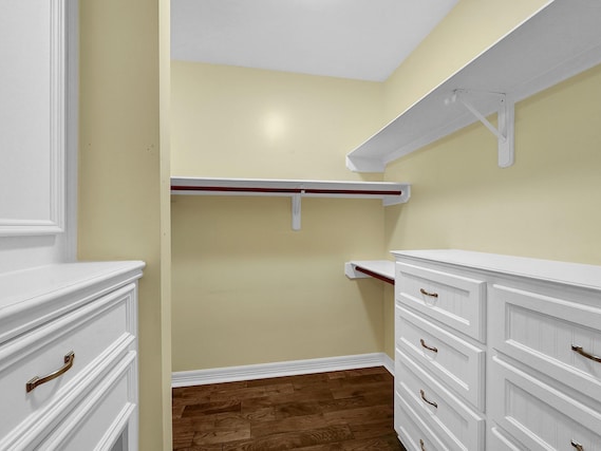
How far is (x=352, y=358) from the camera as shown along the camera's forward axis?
2.04m

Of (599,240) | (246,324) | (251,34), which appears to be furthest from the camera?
(246,324)

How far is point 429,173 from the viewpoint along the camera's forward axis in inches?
63.3

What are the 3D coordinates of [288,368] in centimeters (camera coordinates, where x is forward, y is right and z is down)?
(195, -9, 108)

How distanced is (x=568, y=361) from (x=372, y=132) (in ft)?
6.12

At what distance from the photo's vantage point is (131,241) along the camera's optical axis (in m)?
0.85

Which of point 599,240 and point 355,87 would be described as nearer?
point 599,240

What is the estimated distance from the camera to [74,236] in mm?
811

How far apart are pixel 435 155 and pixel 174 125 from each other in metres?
1.75

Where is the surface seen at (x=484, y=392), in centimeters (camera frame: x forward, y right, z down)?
(83, 58, 53)

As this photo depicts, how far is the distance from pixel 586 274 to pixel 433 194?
92 cm

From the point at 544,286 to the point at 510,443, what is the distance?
0.47m

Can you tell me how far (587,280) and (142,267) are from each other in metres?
1.21

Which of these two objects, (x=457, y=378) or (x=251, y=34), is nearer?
(x=457, y=378)

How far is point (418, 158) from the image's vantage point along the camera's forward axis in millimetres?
1700

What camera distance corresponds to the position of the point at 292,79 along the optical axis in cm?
198

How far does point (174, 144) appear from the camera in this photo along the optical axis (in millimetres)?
1812

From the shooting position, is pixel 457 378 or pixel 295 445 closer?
pixel 457 378

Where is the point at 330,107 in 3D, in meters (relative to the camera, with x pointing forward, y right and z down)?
(2.04, 0.23, -0.94)

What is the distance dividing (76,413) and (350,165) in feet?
6.43

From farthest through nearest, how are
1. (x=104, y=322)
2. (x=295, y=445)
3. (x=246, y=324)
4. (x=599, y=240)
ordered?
1. (x=246, y=324)
2. (x=295, y=445)
3. (x=599, y=240)
4. (x=104, y=322)

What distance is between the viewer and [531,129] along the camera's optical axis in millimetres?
1033

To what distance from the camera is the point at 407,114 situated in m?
1.27
